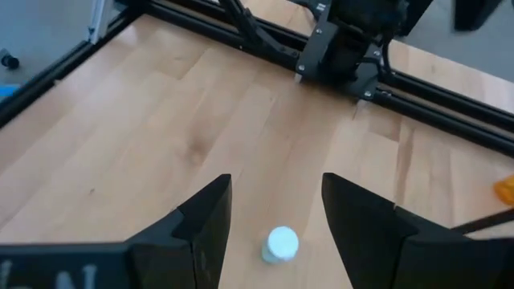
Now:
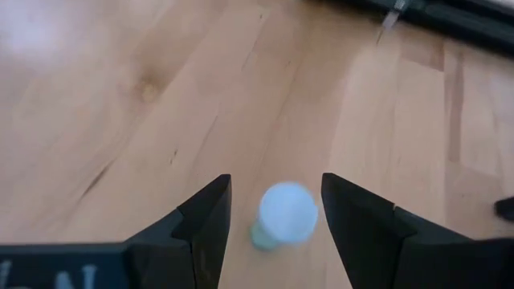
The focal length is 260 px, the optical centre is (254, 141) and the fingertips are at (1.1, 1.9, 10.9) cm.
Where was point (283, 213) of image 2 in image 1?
[280, 244]
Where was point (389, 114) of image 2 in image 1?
[356, 174]
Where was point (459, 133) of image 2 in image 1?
[404, 188]
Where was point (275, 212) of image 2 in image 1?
[276, 242]
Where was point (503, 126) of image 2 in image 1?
[436, 184]
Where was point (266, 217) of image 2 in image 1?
[271, 245]
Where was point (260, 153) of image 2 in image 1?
[268, 202]
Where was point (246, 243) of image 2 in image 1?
[258, 259]
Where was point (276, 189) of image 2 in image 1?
[277, 231]
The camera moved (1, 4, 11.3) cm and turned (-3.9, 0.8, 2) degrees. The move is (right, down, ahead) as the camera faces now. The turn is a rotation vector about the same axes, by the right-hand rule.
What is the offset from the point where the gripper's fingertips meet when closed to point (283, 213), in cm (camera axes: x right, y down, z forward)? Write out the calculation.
Match in image 1: (280, 244)
Lens distortion: small
Corrected for the turn = (280, 244) rotated by (3.9, -0.8, -2) degrees = (279, 223)
Parallax in y = 223 - 213 = 10 px
Pixels from centre = 223 - 141 = 82 px
Depth = (focal length · move down - pixels from centre · move ahead) / parallax = (260 · 4 - 82 · 11.3) / 10 = (1040 - 926.6) / 10 = 113.4 / 10 = 11.3 cm
Right of the camera = (x - centre x) · depth / focal length = (283 - 254) · 11.3 / 260 = 1.3 cm
Down from the camera = (y - centre y) · depth / focal length = (213 - 141) · 11.3 / 260 = 3.1 cm
From the fingertips = (right, down, depth) - fingertips = (1.3, 3.1, 11.3) - (1.1, 1.9, 10.9) = (0.2, 1.2, 0.4) cm
Would closing now pinch that exact spot? maybe
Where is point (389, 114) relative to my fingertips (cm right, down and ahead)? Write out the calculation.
Match in image 1: (356, 174)
Lens distortion: small
Corrected for the turn = (356, 174) rotated by (3.9, -0.8, -2) degrees = (352, 153)
Parallax in y = 153 - 114 = 39 px
Pixels from centre = 153 - 141 = 12 px
Depth = (focal length · move down - pixels from centre · move ahead) / parallax = (260 · 4 - 12 · 11.3) / 39 = (1040 - 135.6) / 39 = 904.4 / 39 = 23.2 cm
Right of the camera = (x - centre x) · depth / focal length = (389 - 254) · 23.2 / 260 = 12.0 cm
Down from the camera = (y - centre y) · depth / focal length = (114 - 141) · 23.2 / 260 = -2.4 cm
From the fingertips = (right, down, depth) - fingertips = (12.0, -2.4, 23.2) - (1.1, 1.9, 10.9) = (10.9, -4.3, 12.3) cm
Would closing now pinch that exact spot? no
